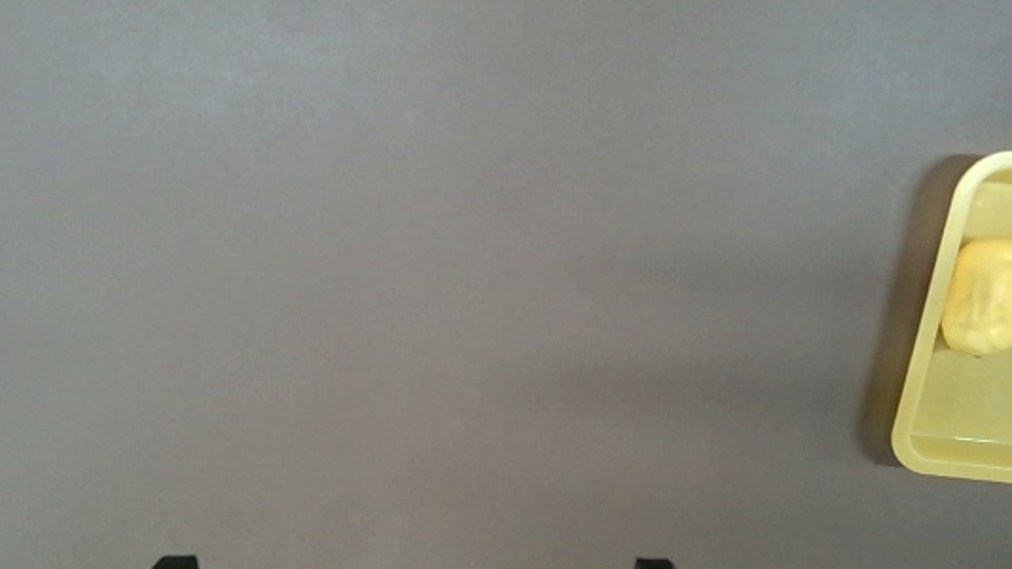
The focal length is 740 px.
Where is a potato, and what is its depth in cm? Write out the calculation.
Pixel: (995, 293)
Edge pixels: (978, 356), (1010, 239)
Size in pixels = √((1010 − 978)² + (356 − 239)²) = 121 px
True size ≈ 9.1 cm
Distance from the camera = focal length × true size ÷ size in pixels = 740 × 9.1 ÷ 121 = 55.7 cm
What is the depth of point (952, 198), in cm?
55.5
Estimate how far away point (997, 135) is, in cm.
55.9
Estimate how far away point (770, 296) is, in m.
0.597
